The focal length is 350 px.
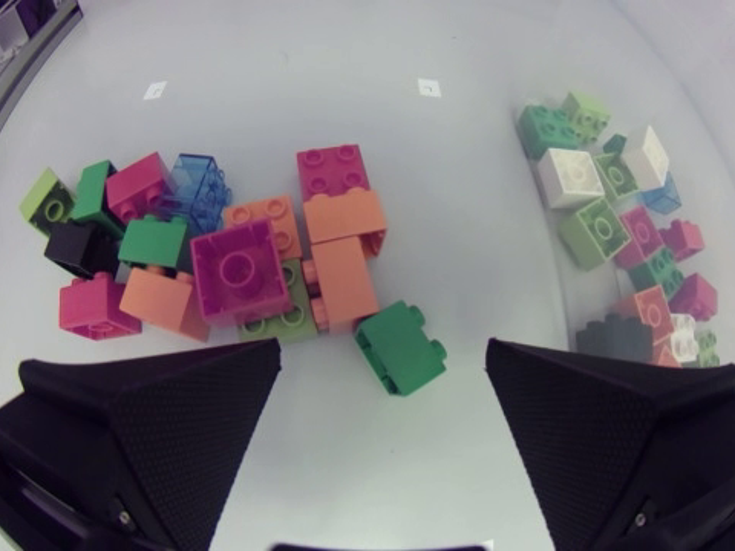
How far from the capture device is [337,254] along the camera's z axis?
13.3cm

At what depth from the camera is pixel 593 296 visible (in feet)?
0.466

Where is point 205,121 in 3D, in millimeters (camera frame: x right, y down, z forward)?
(-102, -94, 186)

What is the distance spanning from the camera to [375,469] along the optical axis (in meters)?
0.136

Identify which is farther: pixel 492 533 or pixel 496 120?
pixel 496 120

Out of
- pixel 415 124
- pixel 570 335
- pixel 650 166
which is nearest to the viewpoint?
pixel 650 166

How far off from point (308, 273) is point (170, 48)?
24.7 centimetres

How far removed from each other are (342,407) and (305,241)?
8.0 cm

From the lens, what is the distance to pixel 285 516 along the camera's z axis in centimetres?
12.4

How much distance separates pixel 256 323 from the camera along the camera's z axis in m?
0.132

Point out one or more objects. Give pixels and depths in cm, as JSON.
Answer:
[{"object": "adjacent orange brick", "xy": [345, 283], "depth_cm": 12.9}]

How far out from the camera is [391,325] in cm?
12.6

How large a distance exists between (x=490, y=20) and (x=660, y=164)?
0.278 meters

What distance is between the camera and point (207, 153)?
178 millimetres

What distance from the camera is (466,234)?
17.7 centimetres

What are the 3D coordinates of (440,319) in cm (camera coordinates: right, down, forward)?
(3.4, 2.1, 16.1)

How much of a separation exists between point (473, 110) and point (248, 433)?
22.5cm

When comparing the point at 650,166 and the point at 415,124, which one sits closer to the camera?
the point at 650,166
